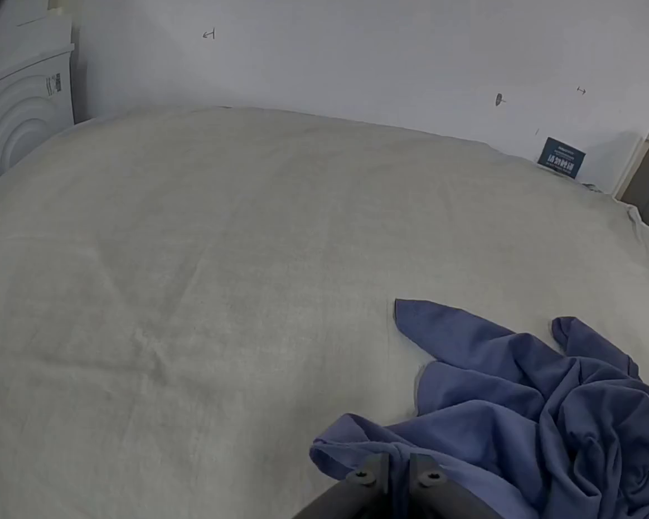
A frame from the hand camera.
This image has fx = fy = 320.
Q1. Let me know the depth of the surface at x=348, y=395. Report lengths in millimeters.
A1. It's roughly 221 millimeters from the lens.

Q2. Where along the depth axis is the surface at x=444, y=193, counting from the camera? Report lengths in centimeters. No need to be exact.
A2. That's 52 centimeters.

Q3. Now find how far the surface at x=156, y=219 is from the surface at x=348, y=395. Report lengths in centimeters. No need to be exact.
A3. That's roughly 33 centimeters.

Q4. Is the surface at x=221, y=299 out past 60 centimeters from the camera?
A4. no

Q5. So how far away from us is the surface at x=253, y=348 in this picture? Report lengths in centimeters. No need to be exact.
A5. Estimated at 25 centimeters.

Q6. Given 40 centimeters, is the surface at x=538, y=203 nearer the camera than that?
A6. no

